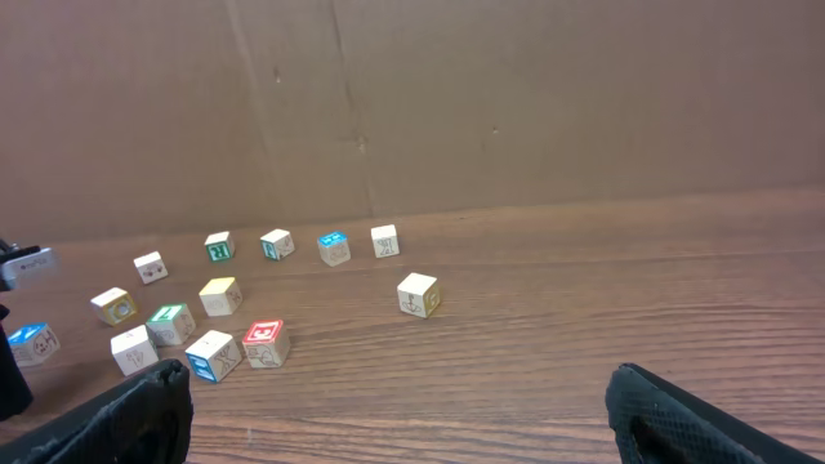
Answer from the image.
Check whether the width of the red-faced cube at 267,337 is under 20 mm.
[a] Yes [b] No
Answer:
b
